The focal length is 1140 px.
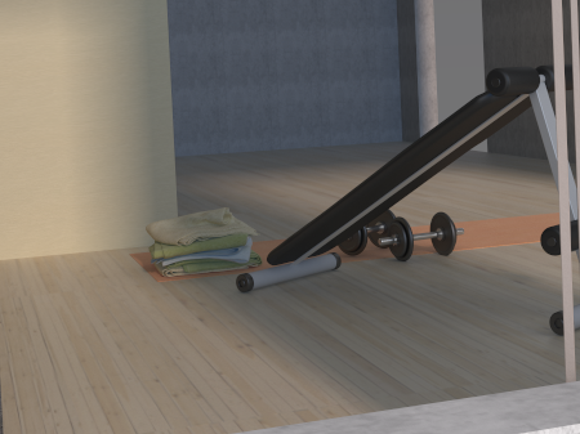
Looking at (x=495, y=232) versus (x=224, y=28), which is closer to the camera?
(x=495, y=232)

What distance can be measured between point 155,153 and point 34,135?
1.75 ft

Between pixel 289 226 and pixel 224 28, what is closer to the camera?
pixel 289 226

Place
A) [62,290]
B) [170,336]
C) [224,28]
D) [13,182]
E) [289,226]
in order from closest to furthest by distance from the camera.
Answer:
1. [170,336]
2. [62,290]
3. [13,182]
4. [289,226]
5. [224,28]

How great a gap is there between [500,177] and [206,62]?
398 centimetres

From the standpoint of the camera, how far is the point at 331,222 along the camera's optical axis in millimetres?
3841

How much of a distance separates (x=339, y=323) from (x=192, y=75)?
286 inches

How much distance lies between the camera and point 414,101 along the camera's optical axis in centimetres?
1075

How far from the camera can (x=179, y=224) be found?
15.1 feet

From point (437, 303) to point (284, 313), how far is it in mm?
492

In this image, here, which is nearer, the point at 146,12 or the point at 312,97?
the point at 146,12

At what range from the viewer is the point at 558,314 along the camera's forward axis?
10.4 feet

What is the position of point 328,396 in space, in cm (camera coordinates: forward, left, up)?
(274, -9, -42)

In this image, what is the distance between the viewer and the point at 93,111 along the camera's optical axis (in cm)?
508

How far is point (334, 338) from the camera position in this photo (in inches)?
130

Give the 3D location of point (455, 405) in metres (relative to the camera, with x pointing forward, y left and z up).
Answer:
(1.74, -0.25, -0.28)

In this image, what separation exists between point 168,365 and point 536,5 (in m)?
5.94

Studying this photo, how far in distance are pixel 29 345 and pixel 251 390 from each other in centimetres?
90

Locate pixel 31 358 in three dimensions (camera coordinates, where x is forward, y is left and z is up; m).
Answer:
(3.27, 0.72, -0.39)

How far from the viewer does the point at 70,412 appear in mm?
2737

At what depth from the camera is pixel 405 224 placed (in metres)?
4.43

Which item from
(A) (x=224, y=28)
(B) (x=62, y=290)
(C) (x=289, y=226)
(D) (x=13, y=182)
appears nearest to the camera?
(B) (x=62, y=290)

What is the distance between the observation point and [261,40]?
10.6 m
